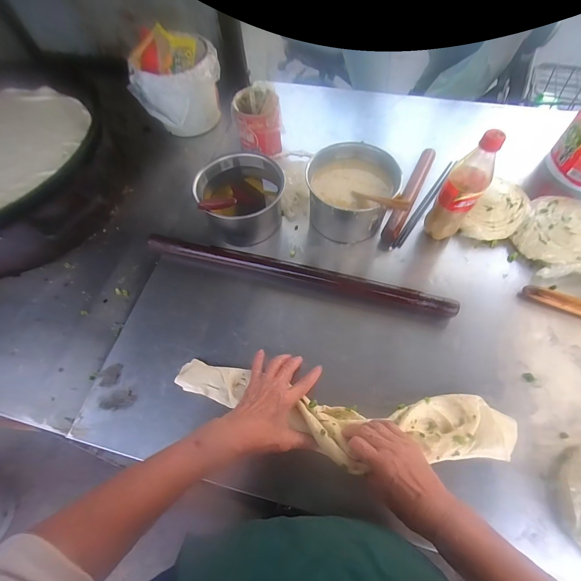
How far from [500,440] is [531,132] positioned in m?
1.229

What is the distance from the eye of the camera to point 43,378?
53.5 centimetres

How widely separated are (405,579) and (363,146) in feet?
1.992

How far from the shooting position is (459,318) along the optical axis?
21.66 inches

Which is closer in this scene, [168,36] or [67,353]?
[67,353]

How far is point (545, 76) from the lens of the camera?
4.146 feet

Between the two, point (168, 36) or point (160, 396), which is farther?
point (168, 36)

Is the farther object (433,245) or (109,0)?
(109,0)

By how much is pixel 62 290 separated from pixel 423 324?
70.7 centimetres

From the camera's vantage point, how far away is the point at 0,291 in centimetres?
60.2

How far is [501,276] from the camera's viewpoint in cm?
58.0

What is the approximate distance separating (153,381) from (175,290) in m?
0.168

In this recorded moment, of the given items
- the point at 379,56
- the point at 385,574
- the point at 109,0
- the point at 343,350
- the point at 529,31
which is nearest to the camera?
the point at 385,574

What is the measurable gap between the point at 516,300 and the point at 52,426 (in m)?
0.826

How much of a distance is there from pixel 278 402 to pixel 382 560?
0.216 m

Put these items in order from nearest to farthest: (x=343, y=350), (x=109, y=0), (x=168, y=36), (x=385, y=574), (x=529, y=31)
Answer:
(x=385, y=574)
(x=343, y=350)
(x=168, y=36)
(x=109, y=0)
(x=529, y=31)

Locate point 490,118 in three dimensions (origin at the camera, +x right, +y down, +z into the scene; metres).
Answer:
(0.792, -0.680, 1.205)

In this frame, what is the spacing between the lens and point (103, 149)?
2.175 ft

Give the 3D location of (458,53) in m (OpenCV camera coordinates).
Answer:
(0.751, -1.057, 1.358)

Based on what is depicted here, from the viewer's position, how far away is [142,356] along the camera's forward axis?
0.531m

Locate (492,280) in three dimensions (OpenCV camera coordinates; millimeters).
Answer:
(381, -18, 575)

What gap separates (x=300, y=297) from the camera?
0.572m

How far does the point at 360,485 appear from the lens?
47.9 cm
